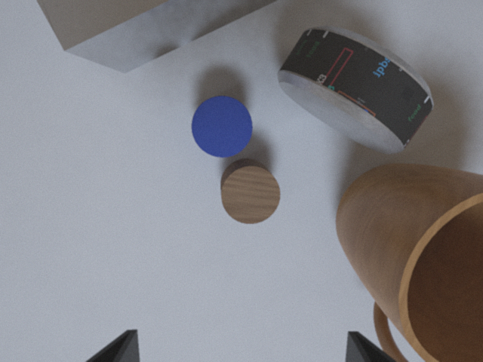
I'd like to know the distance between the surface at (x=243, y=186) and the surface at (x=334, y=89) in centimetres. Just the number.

8.4

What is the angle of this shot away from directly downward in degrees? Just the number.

13

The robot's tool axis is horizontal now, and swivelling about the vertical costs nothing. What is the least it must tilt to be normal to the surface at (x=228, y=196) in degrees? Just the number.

90

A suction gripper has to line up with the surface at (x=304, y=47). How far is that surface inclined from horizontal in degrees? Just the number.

69

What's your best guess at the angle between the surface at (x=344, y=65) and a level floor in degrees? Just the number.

29

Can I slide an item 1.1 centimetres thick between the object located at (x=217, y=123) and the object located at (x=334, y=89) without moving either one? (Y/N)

Y

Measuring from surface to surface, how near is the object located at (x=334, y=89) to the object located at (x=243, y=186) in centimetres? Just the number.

4.8

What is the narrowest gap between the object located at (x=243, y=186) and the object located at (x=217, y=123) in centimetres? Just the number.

0.9

